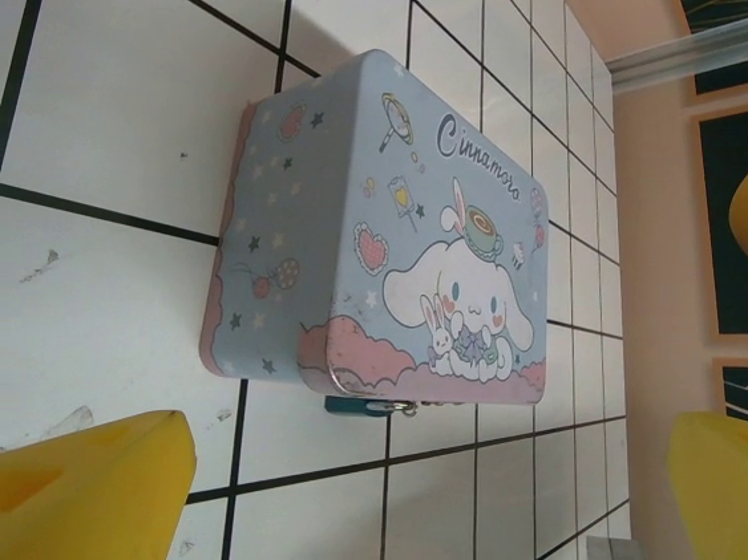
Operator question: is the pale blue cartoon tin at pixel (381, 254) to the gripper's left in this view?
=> yes
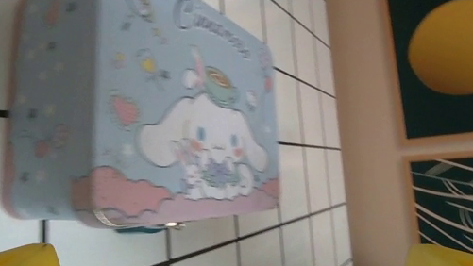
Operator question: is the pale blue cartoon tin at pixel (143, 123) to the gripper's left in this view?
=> yes
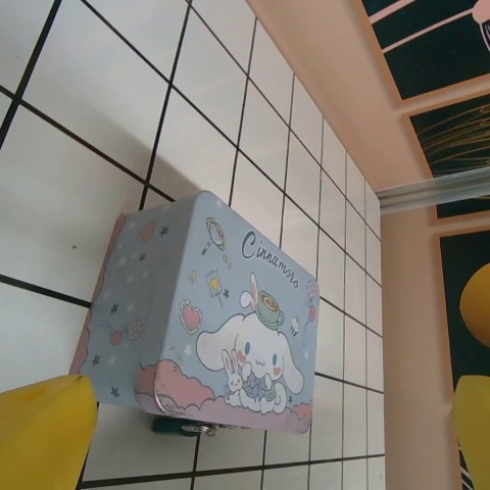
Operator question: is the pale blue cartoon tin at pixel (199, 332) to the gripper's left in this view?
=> yes
